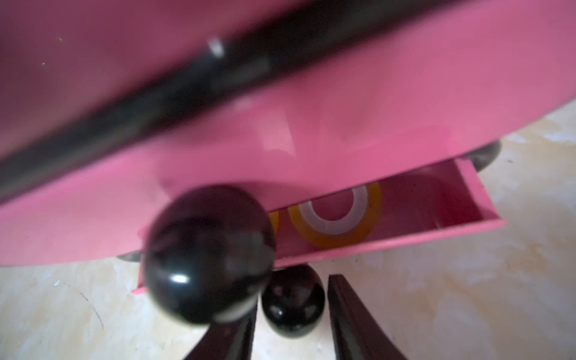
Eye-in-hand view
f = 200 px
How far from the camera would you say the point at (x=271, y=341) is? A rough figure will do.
0.13 m
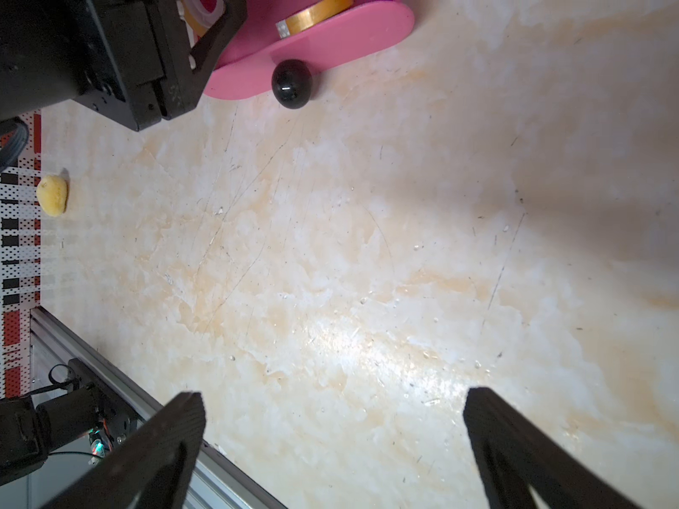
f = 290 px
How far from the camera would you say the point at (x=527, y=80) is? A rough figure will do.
0.17 m
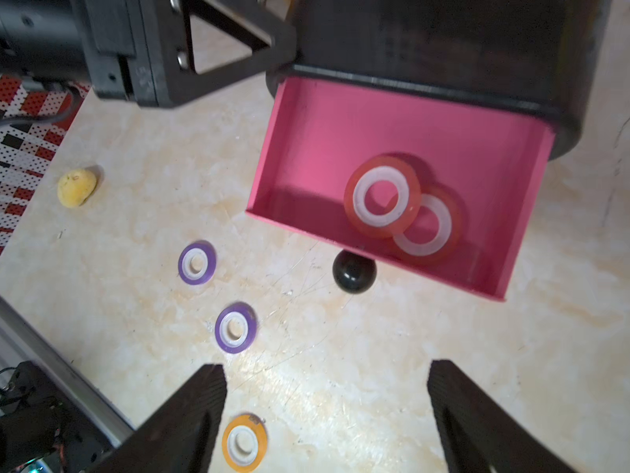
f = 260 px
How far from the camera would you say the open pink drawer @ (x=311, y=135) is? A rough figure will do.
0.21 m
